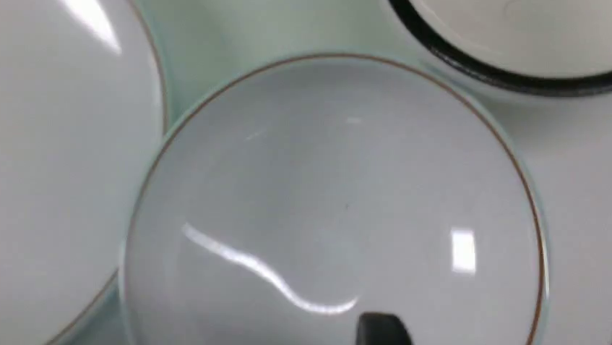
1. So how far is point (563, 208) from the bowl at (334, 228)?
roughly 3.3 inches
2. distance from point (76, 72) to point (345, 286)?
roughly 5.3 inches
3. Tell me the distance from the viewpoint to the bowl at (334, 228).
roughly 9.8 inches
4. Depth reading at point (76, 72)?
roughly 10.1 inches
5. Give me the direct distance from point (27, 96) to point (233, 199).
roughly 3.7 inches
